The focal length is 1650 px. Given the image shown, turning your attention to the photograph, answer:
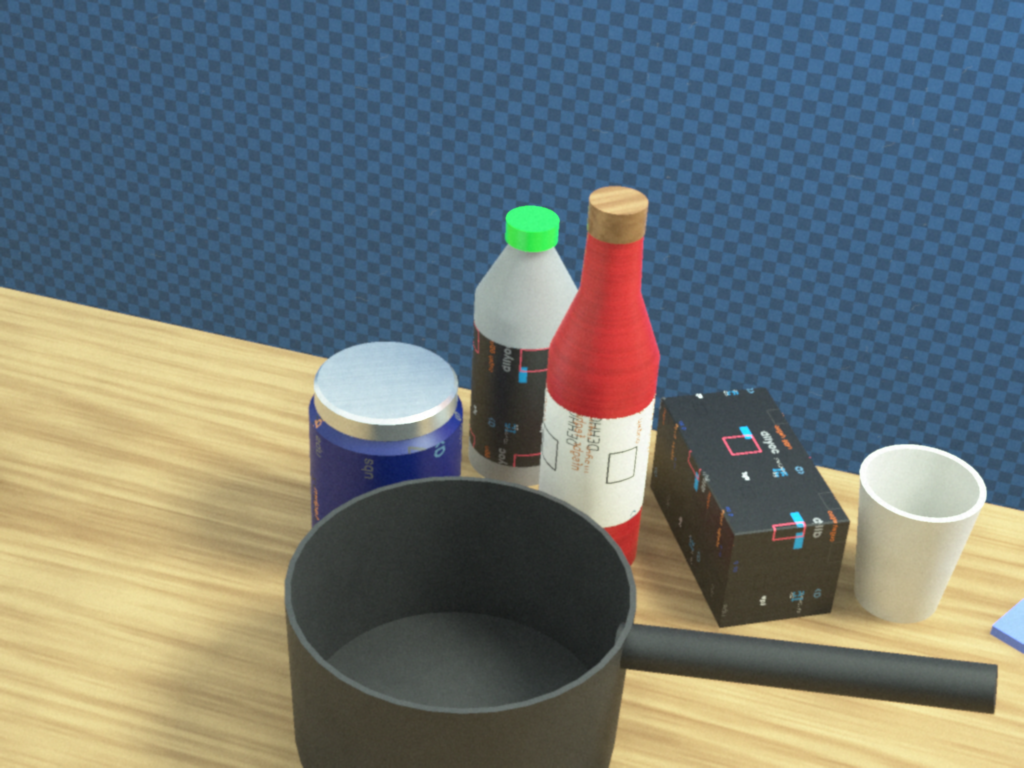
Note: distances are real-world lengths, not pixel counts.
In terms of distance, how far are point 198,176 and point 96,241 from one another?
14.6 centimetres

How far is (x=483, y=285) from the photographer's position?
966 mm

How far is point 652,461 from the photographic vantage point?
1044 mm

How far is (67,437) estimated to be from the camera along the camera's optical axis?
3.397 ft

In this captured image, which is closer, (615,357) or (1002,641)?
(615,357)

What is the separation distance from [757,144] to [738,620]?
517mm

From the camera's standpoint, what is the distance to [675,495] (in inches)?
38.31

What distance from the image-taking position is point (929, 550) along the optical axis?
0.891 meters

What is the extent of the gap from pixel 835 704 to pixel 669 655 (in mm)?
154

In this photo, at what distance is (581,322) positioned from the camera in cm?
86.6

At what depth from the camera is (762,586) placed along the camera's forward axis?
908 millimetres

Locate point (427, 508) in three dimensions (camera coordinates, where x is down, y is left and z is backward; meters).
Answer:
(0.066, 0.045, -0.873)

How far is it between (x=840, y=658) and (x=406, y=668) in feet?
0.806

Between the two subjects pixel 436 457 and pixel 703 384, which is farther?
pixel 703 384

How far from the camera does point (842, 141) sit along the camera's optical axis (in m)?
1.294

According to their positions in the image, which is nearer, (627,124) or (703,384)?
(627,124)

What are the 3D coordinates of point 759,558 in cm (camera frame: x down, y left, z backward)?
(9.5, -13.4, -89.5)
